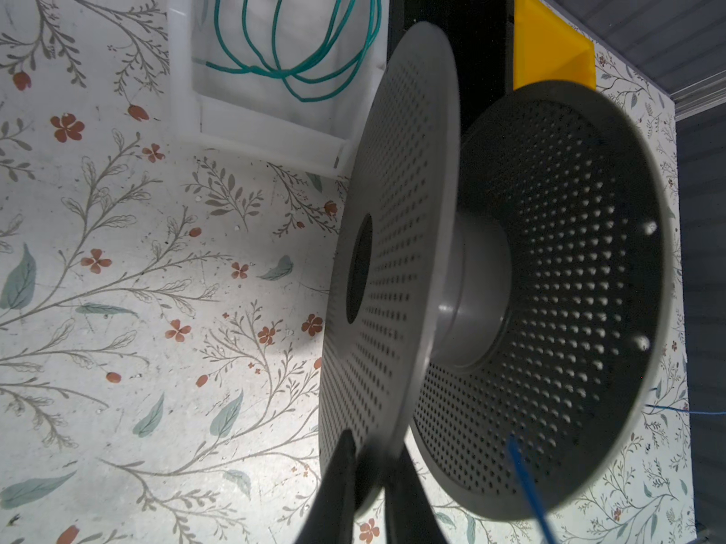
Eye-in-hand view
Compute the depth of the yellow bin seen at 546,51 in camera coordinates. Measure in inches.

13

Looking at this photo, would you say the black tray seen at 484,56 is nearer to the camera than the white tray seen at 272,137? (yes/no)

No.

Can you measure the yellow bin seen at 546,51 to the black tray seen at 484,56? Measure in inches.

4

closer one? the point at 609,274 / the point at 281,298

point at 609,274

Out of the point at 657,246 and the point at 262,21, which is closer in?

point at 657,246

